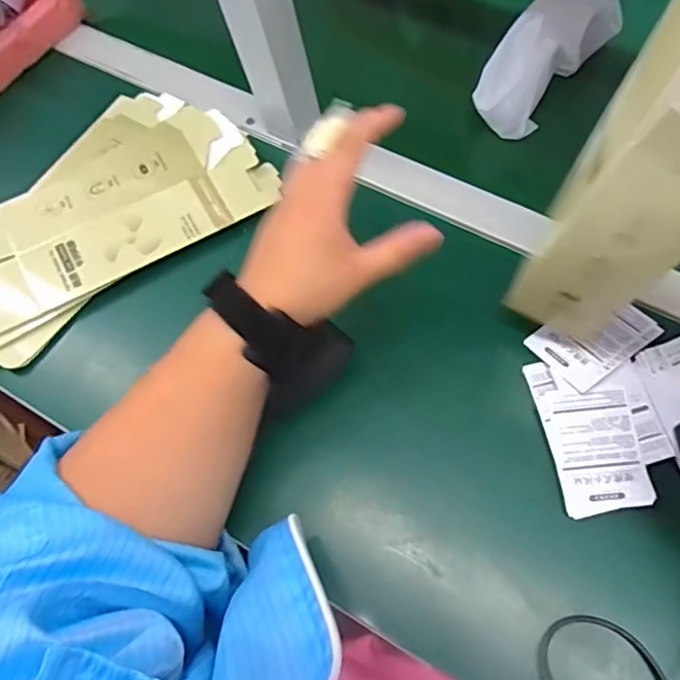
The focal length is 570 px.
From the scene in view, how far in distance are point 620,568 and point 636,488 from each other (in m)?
0.054

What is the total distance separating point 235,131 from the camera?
547mm

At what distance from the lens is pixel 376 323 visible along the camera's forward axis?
494mm

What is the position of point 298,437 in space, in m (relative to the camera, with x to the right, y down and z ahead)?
(-0.026, 0.068, 0.402)

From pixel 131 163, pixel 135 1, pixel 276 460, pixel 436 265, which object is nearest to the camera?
pixel 276 460

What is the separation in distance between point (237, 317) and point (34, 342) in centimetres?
22.1

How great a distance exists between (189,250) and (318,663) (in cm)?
34.7

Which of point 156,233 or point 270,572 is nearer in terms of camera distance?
point 270,572

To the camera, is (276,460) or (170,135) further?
(170,135)

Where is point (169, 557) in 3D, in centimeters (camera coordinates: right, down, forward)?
(-9.2, 12.1, 33.3)

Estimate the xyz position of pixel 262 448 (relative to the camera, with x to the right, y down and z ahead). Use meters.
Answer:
(-0.049, 0.074, 0.396)

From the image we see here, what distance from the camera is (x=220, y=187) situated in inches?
20.17

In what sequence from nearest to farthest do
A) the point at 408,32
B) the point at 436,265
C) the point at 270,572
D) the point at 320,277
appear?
the point at 270,572 → the point at 320,277 → the point at 436,265 → the point at 408,32

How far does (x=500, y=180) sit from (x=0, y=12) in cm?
51.0

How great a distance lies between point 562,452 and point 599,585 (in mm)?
90

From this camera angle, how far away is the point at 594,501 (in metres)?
0.352

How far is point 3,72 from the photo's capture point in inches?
24.40

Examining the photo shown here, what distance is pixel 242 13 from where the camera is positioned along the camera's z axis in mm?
434

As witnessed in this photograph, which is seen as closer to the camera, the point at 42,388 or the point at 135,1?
the point at 42,388

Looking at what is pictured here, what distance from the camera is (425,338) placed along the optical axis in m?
0.496

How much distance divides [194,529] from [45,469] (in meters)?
0.091

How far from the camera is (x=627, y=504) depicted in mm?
346

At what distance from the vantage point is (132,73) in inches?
24.67
